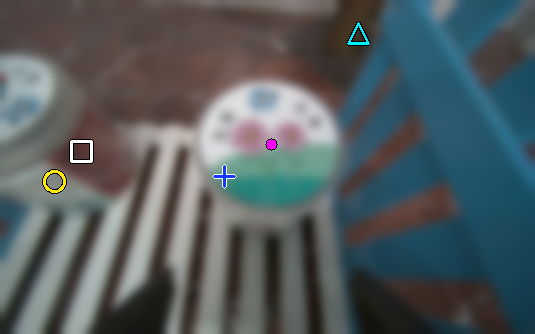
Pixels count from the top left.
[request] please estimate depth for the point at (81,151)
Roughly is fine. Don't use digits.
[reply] five inches
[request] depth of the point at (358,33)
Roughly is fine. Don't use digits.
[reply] eleven inches
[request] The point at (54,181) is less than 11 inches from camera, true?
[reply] yes
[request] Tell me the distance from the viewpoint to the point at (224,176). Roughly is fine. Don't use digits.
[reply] four inches
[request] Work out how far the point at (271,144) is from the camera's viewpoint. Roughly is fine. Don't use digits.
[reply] four inches
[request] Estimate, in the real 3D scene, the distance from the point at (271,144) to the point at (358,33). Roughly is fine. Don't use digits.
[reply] eleven inches
